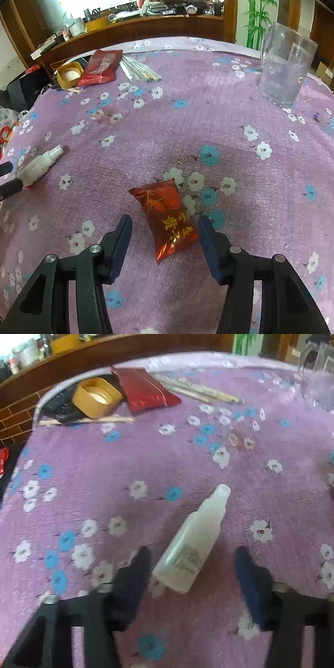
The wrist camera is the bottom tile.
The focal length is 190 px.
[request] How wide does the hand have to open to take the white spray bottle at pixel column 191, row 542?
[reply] 2.9 centimetres.
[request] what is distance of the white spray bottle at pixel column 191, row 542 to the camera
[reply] 13.6 centimetres.
